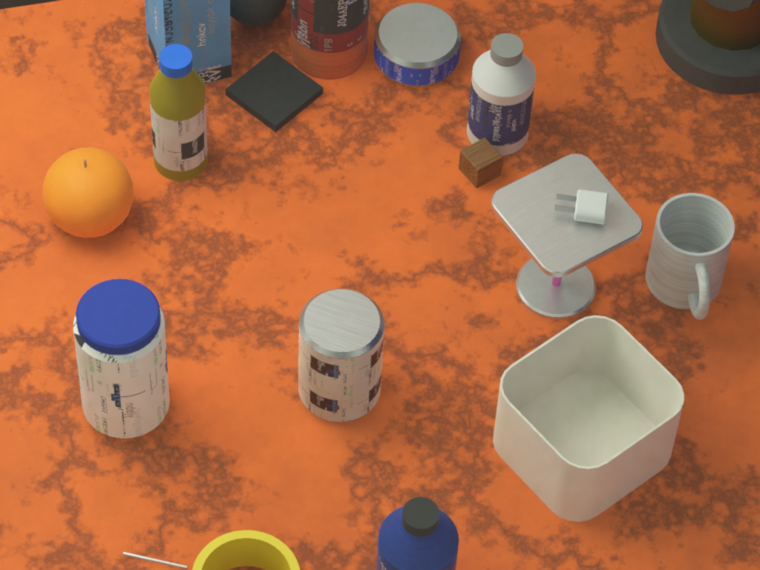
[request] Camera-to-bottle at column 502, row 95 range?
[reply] About 2.39 meters.
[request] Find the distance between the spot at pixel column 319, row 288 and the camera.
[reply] About 2.37 meters.
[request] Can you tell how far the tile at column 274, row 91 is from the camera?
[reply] About 2.49 meters.
